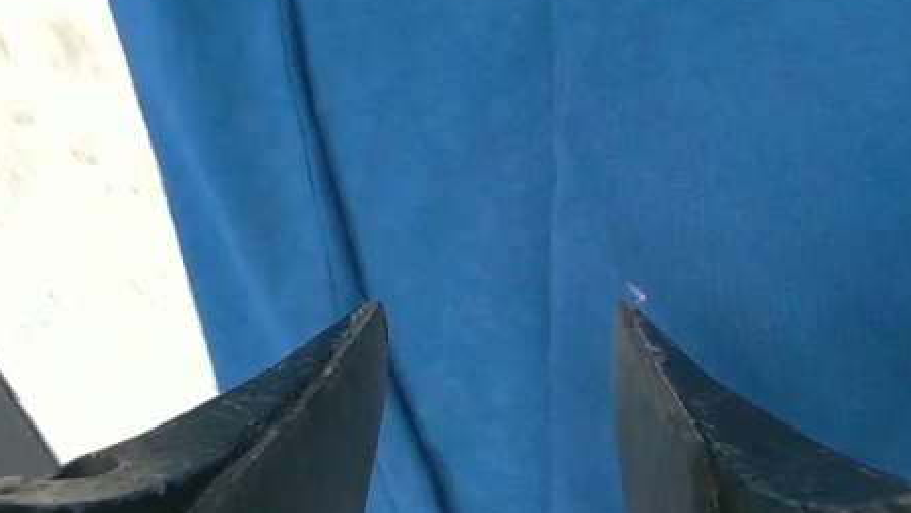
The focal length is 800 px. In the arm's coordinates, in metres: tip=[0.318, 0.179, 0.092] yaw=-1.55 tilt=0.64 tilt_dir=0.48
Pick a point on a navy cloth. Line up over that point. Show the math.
Navy cloth: pixel (515, 37)
Spot straight below the gripper: (596, 211)
Error right in the picture ≈ -0.023 m
Error up in the picture ≈ 0.045 m
Picture right, in the arm's axes = (cos(yaw), sin(yaw)) = (cos(-1.55), sin(-1.55)) = (0.021, -1.000)
Picture up, in the arm's axes = (-sin(yaw), cos(yaw)) = (1.000, 0.021)
Move = error right · picture right + error up · picture up = -0.023 · (0.021, -1.000) + 0.045 · (1.000, 0.021) = (0.045, 0.024) m
Goal = tip + move = (0.318, 0.179) + (0.045, 0.024) = (0.363, 0.203) m
Length of the move = √(0.045² + 0.024²) = 0.051 m
Lined up before the move (within 0.02 m)? 0.051 ≥ 0.02, so no
